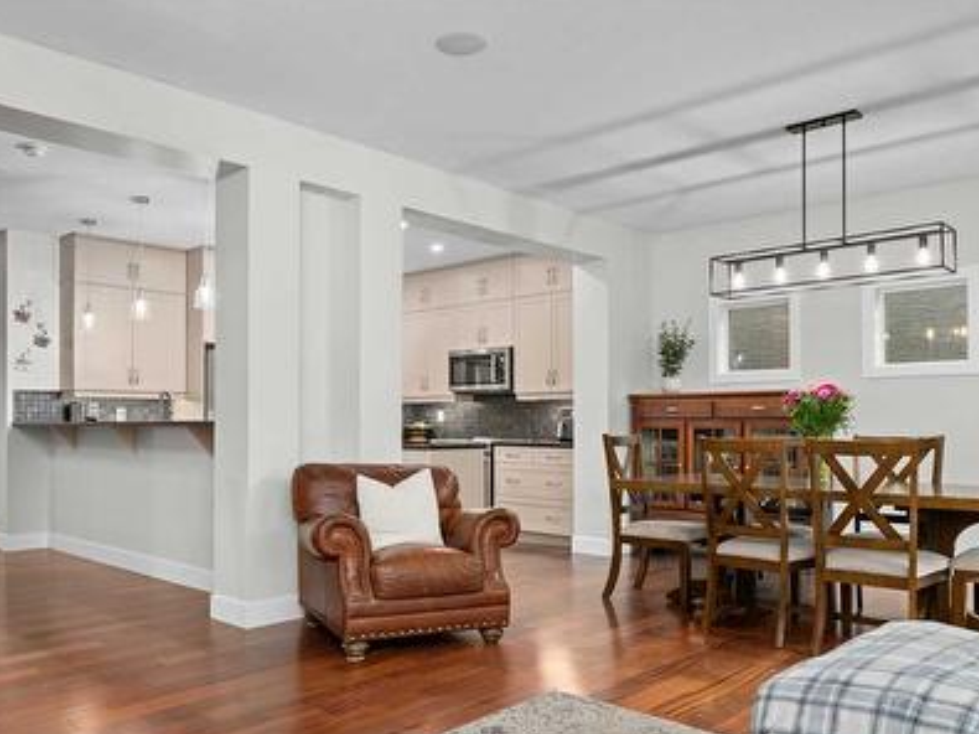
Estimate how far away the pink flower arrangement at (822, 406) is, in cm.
457.8
